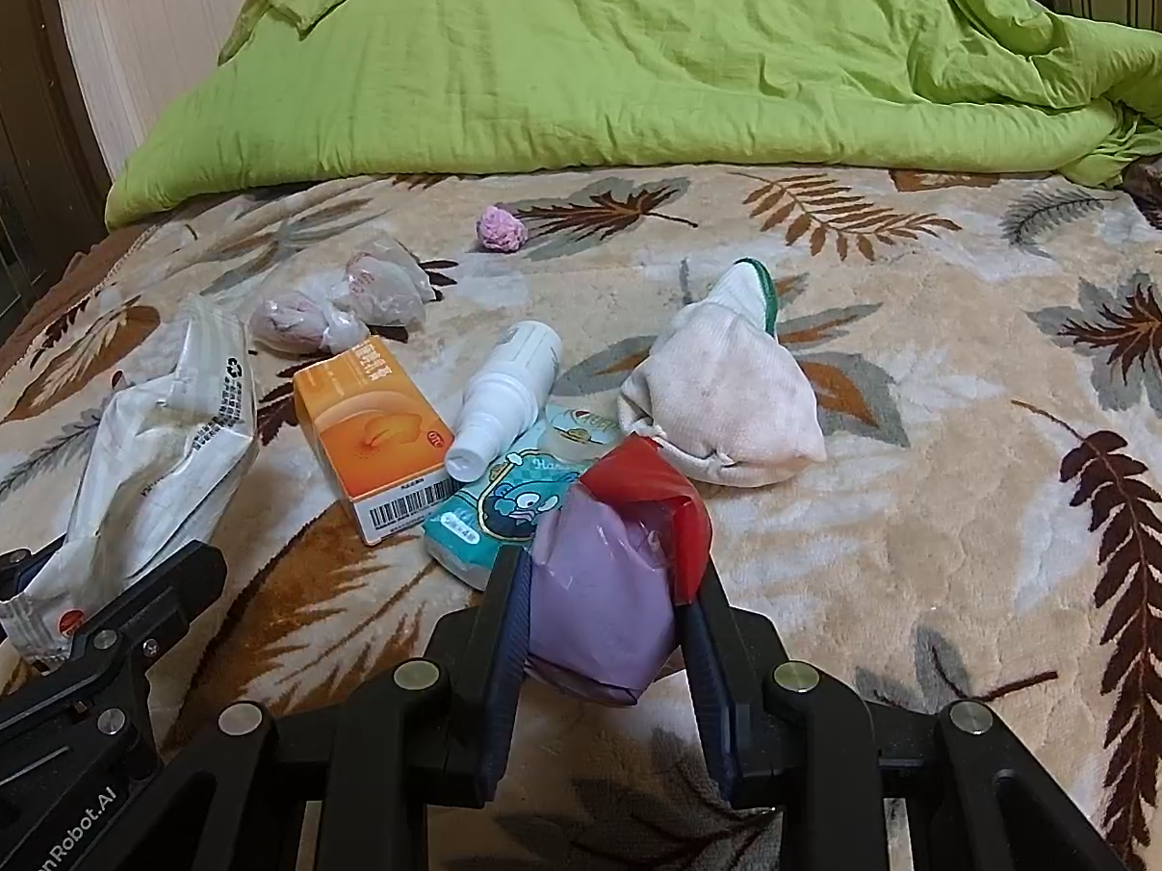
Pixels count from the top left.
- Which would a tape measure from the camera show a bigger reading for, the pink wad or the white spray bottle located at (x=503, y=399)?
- the pink wad
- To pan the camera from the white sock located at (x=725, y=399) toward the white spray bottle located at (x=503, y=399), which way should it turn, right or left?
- left
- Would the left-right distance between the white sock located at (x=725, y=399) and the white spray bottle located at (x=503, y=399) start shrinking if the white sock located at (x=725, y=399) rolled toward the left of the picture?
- yes
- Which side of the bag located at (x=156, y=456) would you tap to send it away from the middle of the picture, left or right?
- right
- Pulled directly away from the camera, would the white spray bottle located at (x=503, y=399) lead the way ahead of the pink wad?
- no
